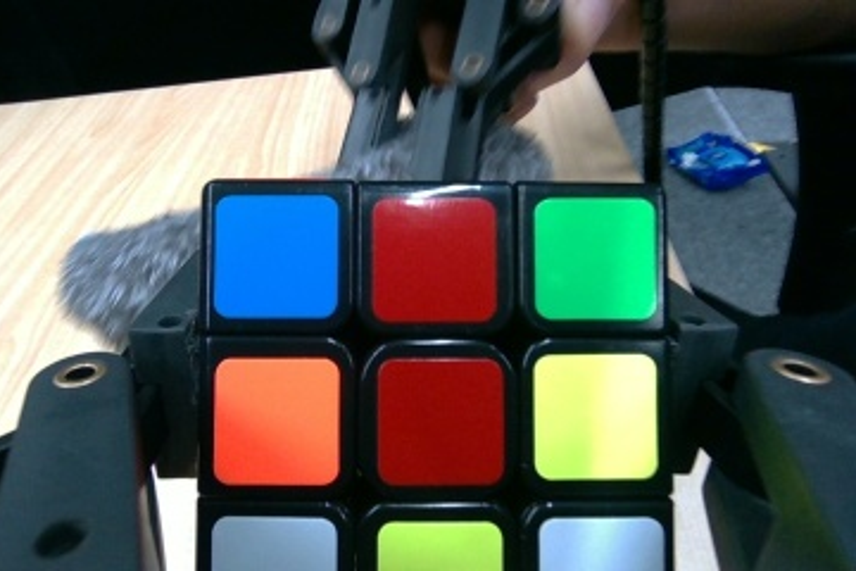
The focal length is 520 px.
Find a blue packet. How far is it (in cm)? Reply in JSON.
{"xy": [721, 158], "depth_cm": 125.6}
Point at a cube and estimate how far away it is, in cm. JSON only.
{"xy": [436, 367], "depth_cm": 6.9}
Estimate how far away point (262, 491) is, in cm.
6.8
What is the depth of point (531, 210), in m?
0.069
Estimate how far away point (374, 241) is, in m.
0.069
